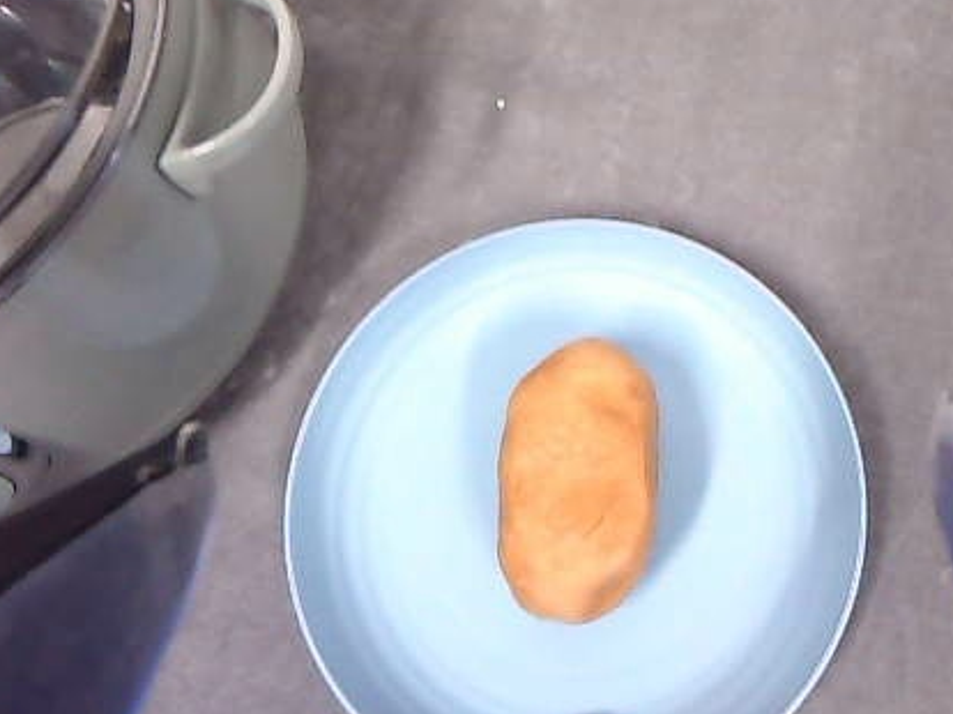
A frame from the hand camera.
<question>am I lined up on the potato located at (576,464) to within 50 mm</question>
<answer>no</answer>
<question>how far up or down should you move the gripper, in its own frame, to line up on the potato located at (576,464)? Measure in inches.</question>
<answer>Shift 4.2 in down.</answer>
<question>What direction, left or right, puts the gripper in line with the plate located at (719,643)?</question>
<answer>It's right for the plate located at (719,643).</answer>
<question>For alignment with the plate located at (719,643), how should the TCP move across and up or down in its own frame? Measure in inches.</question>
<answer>It's 1.8 in right and 7.0 in down in the gripper's frame.</answer>
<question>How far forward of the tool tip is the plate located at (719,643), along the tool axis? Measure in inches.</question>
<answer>6.5 in in the pointing direction.</answer>
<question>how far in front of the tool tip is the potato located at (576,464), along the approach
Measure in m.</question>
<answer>0.165 m from the fingertips.</answer>
